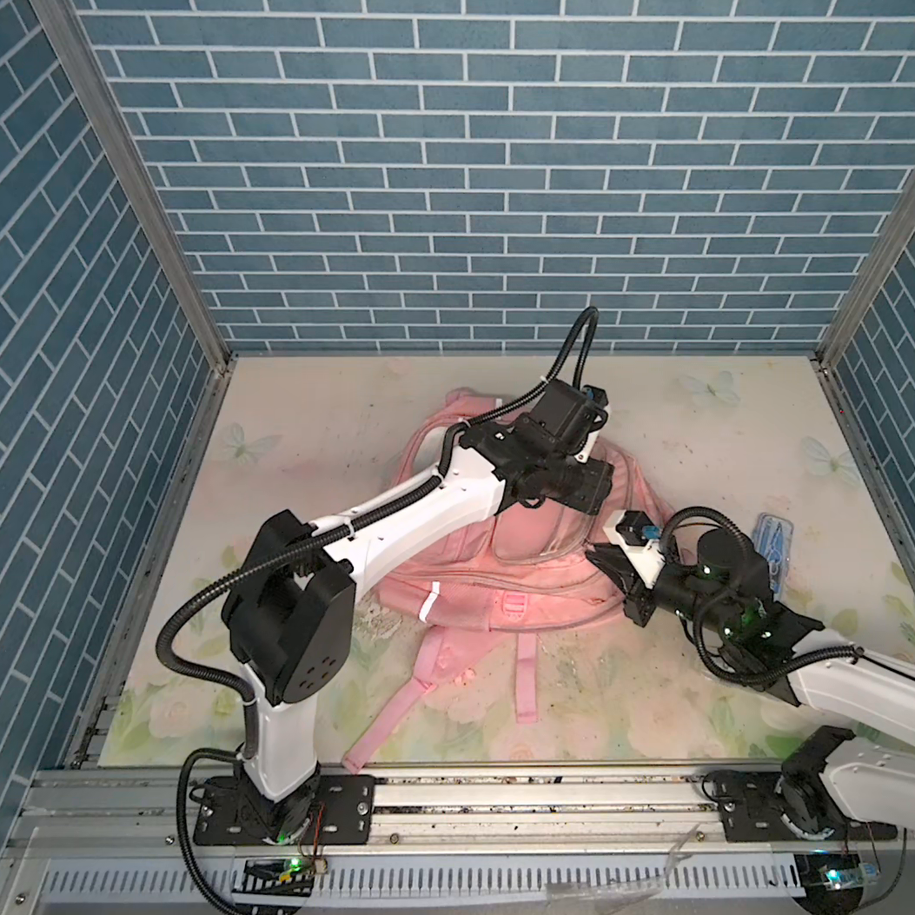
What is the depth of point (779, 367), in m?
1.241
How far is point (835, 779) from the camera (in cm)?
62.8
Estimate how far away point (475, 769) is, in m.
0.783
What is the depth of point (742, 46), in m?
0.848
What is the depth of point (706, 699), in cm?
83.9
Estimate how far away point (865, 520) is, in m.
1.023
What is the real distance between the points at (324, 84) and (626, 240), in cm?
52.0
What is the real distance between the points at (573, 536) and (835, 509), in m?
0.515
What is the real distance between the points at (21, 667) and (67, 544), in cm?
15.3
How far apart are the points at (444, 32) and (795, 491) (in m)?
0.864
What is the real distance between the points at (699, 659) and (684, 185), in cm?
69.9
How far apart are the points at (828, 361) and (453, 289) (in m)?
0.753
